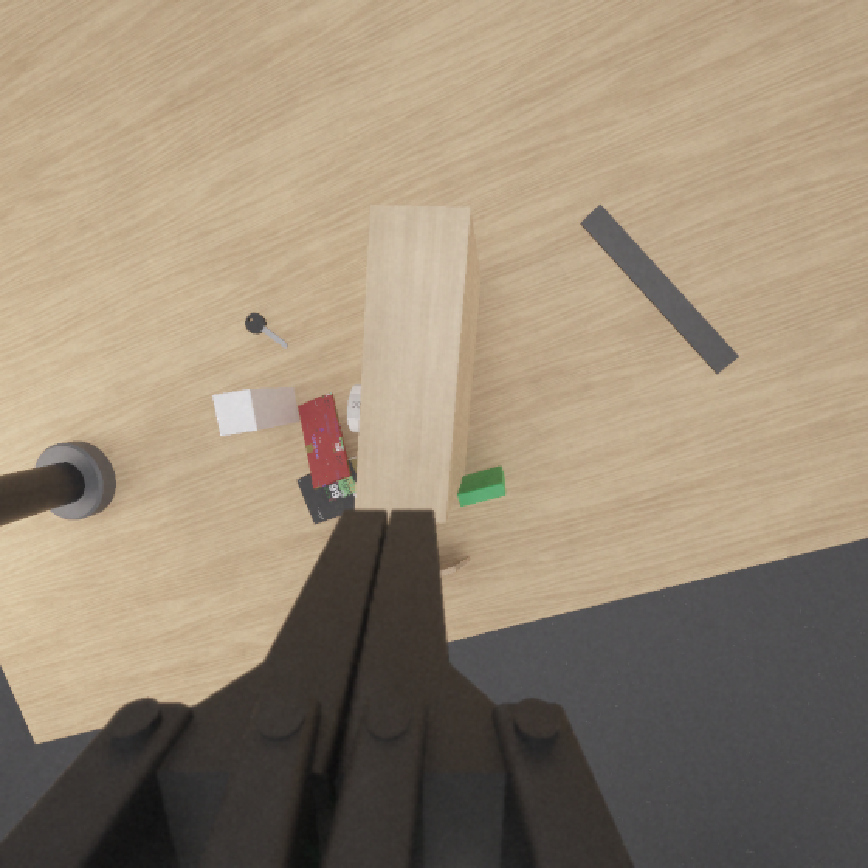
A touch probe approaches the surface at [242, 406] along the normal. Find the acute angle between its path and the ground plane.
89 degrees
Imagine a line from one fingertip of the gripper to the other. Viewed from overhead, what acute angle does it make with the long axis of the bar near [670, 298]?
47 degrees
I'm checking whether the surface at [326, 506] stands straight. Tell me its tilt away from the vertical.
90 degrees
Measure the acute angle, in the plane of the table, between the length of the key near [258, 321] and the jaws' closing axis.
36 degrees
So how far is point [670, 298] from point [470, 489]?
25.4cm
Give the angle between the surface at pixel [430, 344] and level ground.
0 degrees
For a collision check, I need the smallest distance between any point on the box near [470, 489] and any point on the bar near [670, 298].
20.6cm
